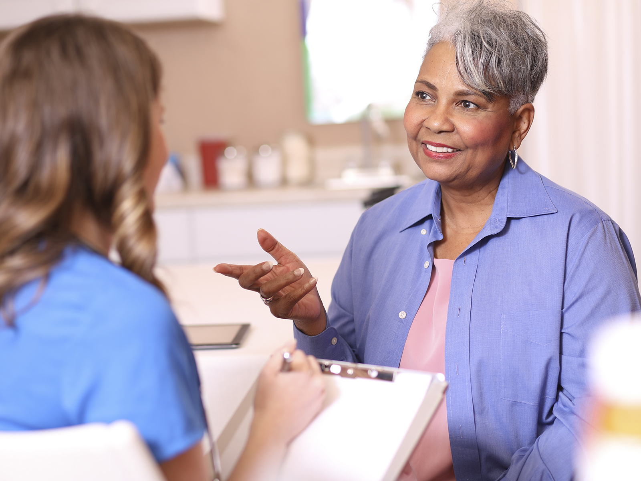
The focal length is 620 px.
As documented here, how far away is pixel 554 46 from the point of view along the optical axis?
7.24 feet

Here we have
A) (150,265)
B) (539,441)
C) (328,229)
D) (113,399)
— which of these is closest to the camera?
(113,399)

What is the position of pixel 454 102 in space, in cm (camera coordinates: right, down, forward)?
(27, -28, 123)

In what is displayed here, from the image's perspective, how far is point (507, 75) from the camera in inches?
46.6

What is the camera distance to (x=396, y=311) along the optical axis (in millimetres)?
1266

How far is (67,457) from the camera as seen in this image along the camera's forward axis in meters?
0.53

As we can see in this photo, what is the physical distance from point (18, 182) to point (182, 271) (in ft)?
4.42

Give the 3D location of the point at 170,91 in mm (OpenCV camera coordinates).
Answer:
(-877, -872, 3607)

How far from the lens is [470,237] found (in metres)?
1.28

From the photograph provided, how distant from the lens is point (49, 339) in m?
0.59

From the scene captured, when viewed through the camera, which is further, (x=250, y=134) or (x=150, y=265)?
(x=250, y=134)

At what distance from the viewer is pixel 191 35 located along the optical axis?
141 inches

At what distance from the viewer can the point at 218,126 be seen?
12.0ft

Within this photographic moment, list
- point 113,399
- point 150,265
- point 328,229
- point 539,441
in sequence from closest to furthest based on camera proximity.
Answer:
point 113,399
point 150,265
point 539,441
point 328,229

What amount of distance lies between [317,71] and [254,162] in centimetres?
63

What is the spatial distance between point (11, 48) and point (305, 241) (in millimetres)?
2354

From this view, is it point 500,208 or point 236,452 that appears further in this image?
point 500,208

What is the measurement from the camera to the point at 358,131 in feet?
11.7

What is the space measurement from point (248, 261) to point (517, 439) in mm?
2073

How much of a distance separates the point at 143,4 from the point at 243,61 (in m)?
0.65

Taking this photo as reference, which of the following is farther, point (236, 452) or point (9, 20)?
point (9, 20)

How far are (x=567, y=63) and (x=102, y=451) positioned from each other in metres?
2.16

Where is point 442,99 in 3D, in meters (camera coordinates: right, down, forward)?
(0.24, -0.28, 1.23)
